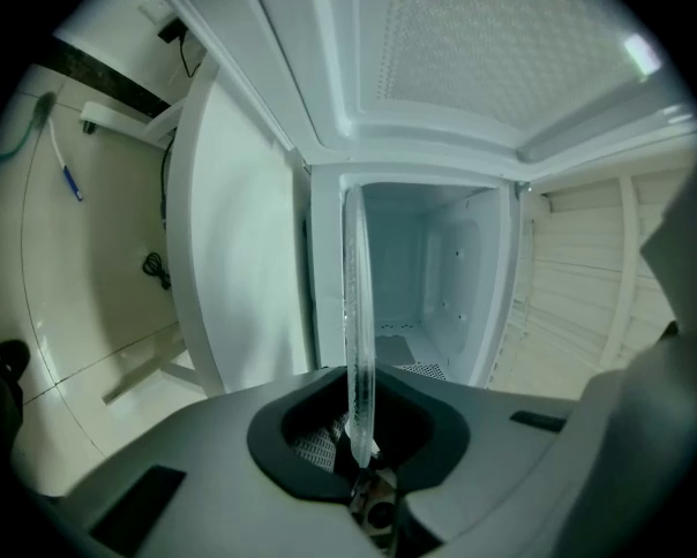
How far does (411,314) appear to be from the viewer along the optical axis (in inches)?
17.21

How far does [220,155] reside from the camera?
2.51 inches

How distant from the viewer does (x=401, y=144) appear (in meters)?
0.111

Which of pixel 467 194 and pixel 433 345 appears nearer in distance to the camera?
pixel 467 194

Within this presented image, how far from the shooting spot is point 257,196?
0.334 ft

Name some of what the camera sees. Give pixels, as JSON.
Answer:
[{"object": "clear glass turntable plate", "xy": [357, 325]}]

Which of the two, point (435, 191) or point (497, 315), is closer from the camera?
point (497, 315)

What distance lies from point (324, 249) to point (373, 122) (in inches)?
4.45

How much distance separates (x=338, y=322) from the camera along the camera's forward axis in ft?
0.600

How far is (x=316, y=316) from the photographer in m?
0.183

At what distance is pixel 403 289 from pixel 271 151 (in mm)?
393

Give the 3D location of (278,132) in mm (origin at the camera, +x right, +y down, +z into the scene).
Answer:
(-46, -96, 90)

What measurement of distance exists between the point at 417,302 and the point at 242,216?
426 mm

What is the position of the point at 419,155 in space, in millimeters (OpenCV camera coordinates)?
(59, -105, 123)

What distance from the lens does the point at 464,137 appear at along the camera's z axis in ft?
0.318

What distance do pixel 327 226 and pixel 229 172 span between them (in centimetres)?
9.9

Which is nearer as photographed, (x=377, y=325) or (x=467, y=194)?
(x=467, y=194)

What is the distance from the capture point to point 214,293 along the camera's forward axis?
0.071m
